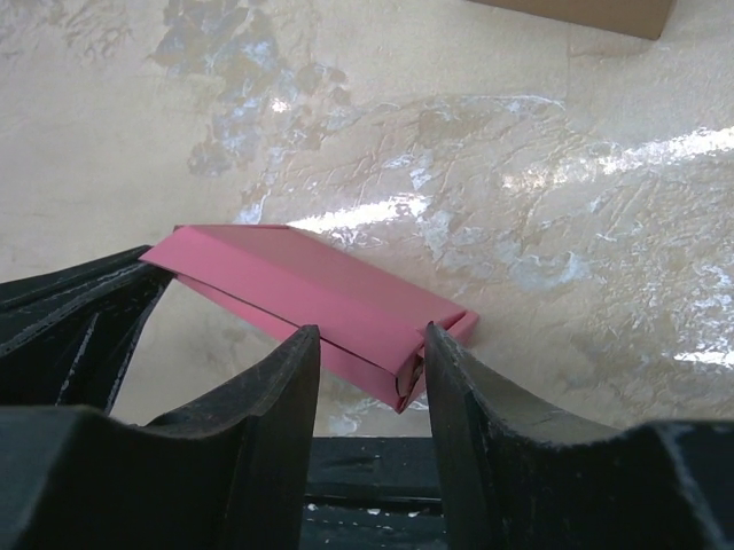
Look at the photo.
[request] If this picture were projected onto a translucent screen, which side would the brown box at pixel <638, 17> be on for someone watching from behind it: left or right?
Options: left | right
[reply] left
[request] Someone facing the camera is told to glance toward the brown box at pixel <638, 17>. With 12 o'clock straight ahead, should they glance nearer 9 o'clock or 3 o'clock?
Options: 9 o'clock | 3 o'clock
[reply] 9 o'clock
